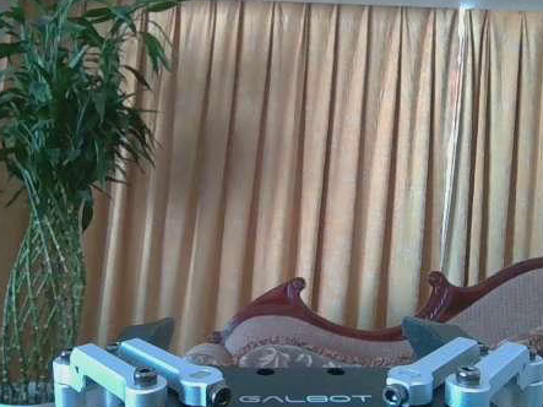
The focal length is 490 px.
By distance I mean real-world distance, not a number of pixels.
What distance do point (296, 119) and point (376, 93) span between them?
1.479 feet

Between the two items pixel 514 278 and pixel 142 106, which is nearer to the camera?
pixel 514 278

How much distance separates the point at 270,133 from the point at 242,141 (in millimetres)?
160

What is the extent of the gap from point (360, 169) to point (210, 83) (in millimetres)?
948

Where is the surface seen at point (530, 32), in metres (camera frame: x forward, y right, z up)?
(2.569, 1.365, 0.903)

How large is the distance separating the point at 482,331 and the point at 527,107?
1.319 meters

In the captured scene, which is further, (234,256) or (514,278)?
(234,256)

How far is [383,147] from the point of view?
2.534 metres

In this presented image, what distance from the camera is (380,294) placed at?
249.4 cm

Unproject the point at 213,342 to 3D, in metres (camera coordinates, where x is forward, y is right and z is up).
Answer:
(1.967, -0.237, -0.572)

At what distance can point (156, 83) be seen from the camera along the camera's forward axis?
2.687m

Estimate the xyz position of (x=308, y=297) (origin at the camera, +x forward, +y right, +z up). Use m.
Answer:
(2.475, 0.188, -0.482)

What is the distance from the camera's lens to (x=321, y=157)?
101.25 inches

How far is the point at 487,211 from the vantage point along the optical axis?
250.2 cm

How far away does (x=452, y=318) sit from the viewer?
191.7cm

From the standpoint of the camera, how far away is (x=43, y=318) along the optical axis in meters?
1.943

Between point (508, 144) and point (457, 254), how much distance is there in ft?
2.080

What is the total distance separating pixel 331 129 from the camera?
2.611 metres

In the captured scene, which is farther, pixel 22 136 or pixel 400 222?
pixel 400 222

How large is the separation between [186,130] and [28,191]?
0.963m

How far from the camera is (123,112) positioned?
2084 mm
